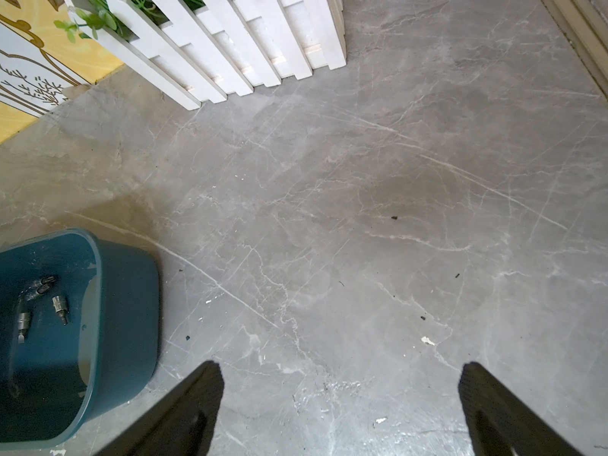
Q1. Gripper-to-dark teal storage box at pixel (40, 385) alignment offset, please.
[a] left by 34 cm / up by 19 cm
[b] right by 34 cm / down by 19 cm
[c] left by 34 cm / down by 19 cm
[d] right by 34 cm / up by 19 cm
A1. c

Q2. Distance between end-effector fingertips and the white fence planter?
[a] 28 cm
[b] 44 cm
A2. a

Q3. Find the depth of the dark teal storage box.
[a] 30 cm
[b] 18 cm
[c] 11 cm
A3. a

